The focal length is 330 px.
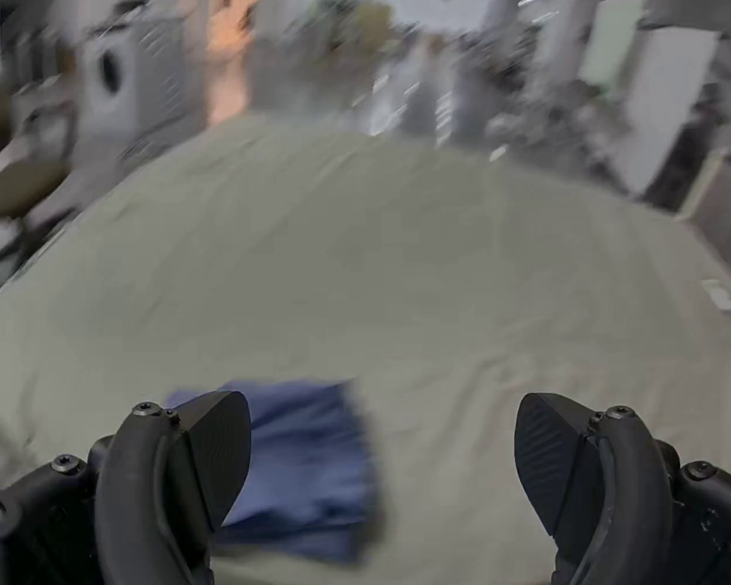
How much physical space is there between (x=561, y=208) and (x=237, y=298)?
0.88 meters

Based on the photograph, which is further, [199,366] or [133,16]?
[133,16]

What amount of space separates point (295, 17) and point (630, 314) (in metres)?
7.27

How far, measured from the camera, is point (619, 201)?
1002 mm

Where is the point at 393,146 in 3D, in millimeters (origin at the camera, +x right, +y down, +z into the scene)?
(83, -443, 944)

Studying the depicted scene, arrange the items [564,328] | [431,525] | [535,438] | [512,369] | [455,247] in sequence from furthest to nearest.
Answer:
1. [455,247]
2. [564,328]
3. [512,369]
4. [431,525]
5. [535,438]

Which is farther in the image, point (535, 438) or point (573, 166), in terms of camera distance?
point (573, 166)

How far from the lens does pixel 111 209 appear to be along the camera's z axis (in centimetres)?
54.8

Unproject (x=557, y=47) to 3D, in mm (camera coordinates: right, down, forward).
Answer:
(3208, -3995, 3854)

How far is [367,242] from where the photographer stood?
1.945 feet

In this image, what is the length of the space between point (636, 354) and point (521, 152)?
2.77 metres

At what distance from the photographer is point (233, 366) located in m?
0.39

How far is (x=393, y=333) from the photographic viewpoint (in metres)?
0.46

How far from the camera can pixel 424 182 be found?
79.6 centimetres

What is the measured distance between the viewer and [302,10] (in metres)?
4.92

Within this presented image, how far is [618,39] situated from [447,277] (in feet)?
14.33

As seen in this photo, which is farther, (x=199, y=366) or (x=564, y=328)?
(x=564, y=328)

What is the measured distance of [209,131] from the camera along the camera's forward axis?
2.866 ft

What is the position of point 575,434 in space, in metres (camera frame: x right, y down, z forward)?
(0.053, 0.039, 0.071)

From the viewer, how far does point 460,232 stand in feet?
2.18

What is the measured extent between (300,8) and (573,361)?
745.4cm

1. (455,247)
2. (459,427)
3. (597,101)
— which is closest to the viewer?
(459,427)

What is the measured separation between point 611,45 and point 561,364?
4521mm
